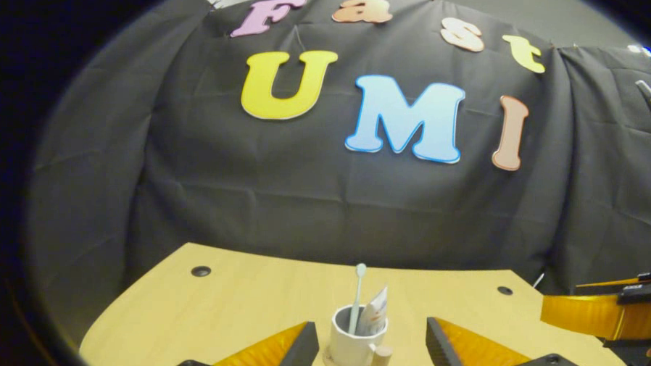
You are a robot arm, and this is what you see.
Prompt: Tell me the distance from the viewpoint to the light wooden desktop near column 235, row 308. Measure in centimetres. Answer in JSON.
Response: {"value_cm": 42.2}

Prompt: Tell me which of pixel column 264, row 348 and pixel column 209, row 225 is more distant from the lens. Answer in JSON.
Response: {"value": "pixel column 209, row 225"}

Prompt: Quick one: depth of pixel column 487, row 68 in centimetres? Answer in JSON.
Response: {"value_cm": 66.9}

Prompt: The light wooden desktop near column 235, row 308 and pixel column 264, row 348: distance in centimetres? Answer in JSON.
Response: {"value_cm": 42.8}

